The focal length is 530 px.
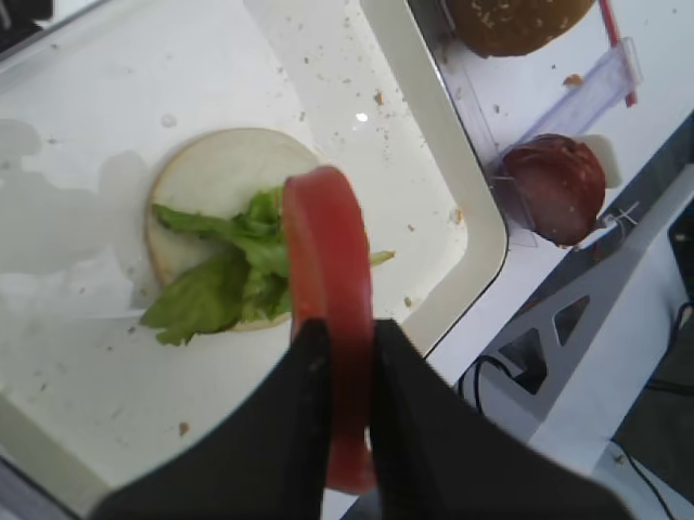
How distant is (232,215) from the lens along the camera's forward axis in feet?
0.79

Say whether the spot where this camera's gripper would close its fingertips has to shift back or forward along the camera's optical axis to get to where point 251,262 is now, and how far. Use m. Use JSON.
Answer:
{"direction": "forward", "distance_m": 0.092}

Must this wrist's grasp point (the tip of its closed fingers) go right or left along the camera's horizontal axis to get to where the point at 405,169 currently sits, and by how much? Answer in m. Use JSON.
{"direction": "right", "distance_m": 0.032}

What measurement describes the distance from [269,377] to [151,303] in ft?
0.54

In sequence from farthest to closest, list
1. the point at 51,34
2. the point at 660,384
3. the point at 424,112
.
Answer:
the point at 660,384, the point at 424,112, the point at 51,34

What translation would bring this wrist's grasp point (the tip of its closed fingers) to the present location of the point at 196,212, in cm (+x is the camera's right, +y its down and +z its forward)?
(-6.7, -3.8, 11.0)

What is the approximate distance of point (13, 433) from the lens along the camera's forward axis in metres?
0.21

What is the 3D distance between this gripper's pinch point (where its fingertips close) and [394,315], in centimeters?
20.0

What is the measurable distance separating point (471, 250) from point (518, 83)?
0.374 ft

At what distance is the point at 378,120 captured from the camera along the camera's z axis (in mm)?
292

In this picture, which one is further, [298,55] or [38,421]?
[298,55]

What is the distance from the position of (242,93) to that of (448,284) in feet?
0.56

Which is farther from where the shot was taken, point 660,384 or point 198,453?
point 660,384

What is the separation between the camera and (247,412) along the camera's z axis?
0.08 meters

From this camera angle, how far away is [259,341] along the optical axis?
0.888 feet

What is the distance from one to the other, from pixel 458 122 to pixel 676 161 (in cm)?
29.7

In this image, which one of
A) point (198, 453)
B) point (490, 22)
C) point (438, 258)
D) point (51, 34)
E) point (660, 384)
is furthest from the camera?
point (660, 384)

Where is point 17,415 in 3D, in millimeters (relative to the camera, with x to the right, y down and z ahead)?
(-133, 73, 215)

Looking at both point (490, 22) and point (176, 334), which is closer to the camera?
point (176, 334)

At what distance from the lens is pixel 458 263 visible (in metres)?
0.34

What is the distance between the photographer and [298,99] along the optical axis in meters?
0.26

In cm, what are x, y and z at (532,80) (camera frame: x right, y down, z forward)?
(12.3, -10.3, 35.7)

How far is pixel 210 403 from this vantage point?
0.856 feet

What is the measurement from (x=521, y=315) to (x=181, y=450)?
38.2cm

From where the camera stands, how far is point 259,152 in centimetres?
24.3

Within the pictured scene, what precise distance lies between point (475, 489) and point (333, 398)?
0.05 meters

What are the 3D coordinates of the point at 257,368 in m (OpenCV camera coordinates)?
(-0.046, 0.069, 0.272)
